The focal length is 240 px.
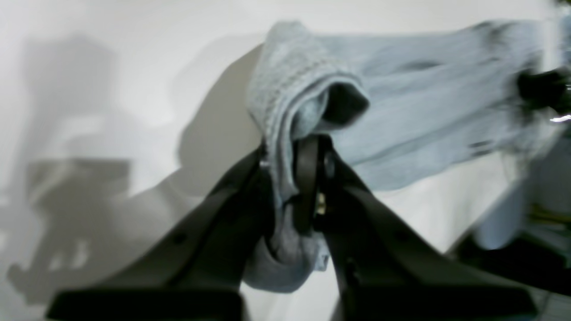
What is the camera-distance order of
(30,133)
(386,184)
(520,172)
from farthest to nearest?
1. (520,172)
2. (386,184)
3. (30,133)

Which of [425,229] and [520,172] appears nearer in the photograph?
[425,229]

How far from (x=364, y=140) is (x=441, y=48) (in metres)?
0.153

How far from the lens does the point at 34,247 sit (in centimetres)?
13.6

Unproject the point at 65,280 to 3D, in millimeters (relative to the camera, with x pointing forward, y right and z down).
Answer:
(144, -136, 71)

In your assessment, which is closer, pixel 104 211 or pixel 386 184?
pixel 104 211

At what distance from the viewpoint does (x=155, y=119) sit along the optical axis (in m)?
0.160

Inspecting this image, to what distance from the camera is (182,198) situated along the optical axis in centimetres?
16.9

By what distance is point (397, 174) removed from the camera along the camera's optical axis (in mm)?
259

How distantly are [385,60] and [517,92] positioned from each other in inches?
11.51

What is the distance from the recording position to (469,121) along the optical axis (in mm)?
310

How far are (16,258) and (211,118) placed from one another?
5.40 inches

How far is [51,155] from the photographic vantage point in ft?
0.451

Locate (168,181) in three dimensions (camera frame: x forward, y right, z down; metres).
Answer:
(0.166, -0.083, 0.013)

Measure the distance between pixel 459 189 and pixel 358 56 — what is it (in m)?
0.251

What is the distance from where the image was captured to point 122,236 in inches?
6.14

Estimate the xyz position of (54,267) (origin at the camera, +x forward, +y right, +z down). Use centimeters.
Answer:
(14.1, -14.0, 6.2)

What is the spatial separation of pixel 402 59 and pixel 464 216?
266 millimetres

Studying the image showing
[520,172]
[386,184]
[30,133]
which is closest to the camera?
[30,133]

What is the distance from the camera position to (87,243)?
14.8cm

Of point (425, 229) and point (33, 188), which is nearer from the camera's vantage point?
point (33, 188)

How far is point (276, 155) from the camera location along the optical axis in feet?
0.329

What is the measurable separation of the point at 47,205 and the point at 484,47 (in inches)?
18.17
